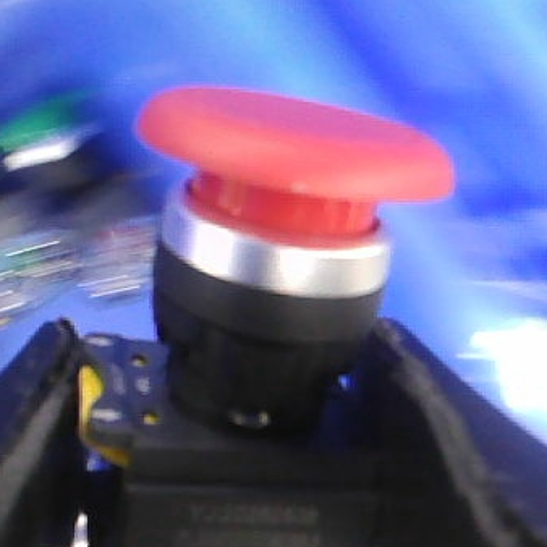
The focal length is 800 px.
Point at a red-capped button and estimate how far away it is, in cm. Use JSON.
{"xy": [288, 165], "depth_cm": 8.9}
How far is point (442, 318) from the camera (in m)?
0.166
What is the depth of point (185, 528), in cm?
9.1
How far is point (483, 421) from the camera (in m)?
0.084
